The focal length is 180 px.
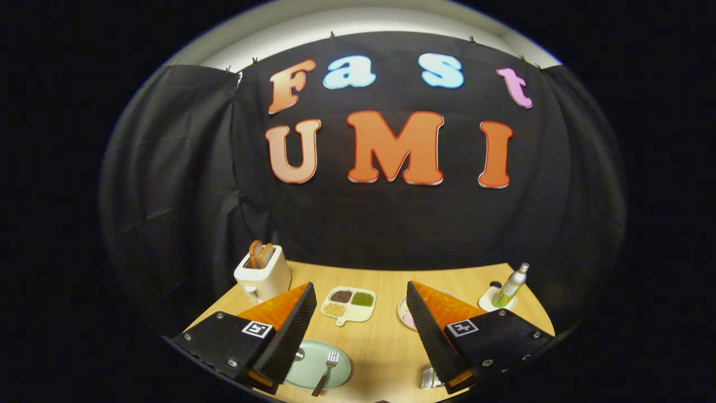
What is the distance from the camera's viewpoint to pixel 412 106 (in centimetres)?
57.1

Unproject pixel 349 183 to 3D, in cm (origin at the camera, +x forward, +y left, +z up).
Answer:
(74.2, 4.9, 11.5)

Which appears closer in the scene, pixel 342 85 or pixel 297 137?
pixel 342 85

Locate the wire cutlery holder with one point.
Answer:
(430, 378)

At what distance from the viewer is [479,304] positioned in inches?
16.83

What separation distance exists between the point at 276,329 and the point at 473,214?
0.77 m

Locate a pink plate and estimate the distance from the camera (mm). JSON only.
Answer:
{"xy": [405, 314], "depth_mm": 452}

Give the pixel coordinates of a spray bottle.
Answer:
(512, 286)

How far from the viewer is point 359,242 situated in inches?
32.60

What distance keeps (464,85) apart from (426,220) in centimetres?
67.8

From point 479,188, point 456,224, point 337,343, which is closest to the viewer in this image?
point 337,343

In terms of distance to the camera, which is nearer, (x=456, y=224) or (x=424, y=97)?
(x=424, y=97)

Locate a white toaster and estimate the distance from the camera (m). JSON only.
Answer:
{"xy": [262, 273], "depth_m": 0.439}

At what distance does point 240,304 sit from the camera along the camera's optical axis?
45.8 centimetres

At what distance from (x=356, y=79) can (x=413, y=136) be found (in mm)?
371

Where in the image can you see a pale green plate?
[336,374]

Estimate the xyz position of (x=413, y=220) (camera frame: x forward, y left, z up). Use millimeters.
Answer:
(726, -211, -57)

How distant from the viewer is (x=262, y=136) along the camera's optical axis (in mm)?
758

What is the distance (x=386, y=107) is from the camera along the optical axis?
1.953 ft

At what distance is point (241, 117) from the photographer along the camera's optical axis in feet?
2.35

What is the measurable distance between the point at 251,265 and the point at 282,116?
0.74 meters

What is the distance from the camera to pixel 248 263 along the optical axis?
487mm
